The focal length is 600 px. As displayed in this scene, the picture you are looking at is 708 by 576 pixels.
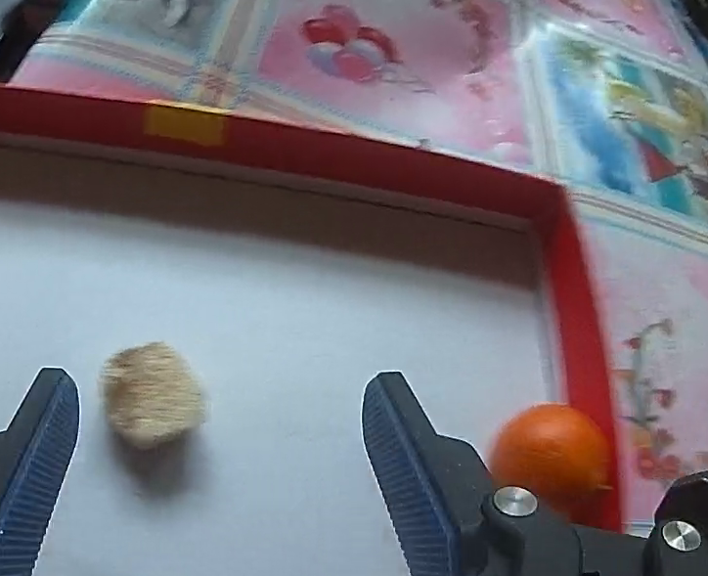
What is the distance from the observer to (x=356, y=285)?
0.636 feet

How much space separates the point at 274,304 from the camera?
0.182m

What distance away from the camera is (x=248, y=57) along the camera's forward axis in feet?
0.760

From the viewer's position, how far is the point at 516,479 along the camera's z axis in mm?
156

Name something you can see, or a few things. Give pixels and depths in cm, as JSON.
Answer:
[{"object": "red-walled tray", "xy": [352, 152], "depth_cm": 19.5}, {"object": "orange", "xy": [552, 451], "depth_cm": 15.3}]

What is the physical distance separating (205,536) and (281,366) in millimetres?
54

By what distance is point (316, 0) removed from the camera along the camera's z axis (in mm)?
253

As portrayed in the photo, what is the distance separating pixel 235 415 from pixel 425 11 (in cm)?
22.2

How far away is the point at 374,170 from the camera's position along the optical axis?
202 millimetres

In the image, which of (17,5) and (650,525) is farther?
(17,5)

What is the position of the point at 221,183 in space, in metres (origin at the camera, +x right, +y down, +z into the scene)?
(-0.044, -0.035, 0.198)

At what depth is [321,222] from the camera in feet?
0.663

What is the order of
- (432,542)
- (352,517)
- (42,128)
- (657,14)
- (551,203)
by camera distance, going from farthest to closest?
(657,14) → (551,203) → (42,128) → (352,517) → (432,542)

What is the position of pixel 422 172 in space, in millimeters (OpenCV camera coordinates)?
(24, -39, 203)

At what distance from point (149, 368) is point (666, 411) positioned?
0.189m

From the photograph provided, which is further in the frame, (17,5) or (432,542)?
(17,5)

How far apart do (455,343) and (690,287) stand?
5.30 inches

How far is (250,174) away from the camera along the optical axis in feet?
0.651
